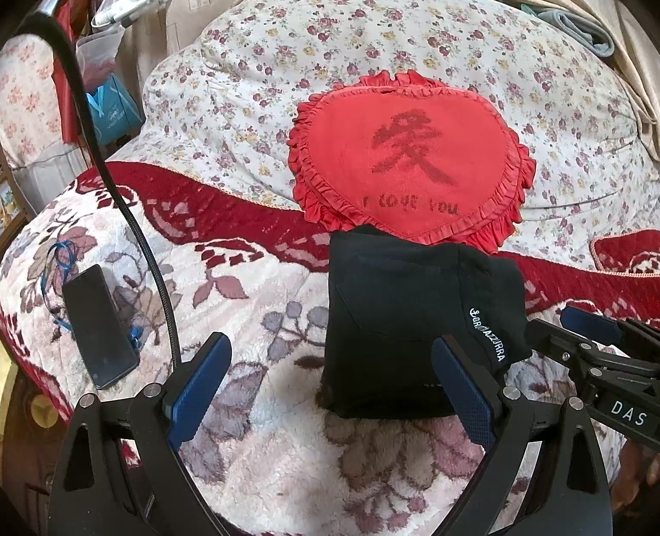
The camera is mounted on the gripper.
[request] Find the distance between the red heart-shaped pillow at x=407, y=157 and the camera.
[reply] Looks like 33.4 cm.
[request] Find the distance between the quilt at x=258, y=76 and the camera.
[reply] Looks like 47.4 cm.
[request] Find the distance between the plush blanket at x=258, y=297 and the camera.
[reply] Looks like 28.5 cm.
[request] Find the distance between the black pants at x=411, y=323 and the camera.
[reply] Looks like 20.0 cm.
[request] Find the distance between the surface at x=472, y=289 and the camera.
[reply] Looks like 23.3 cm.
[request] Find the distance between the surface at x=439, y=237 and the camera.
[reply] Looks like 34.0 cm.
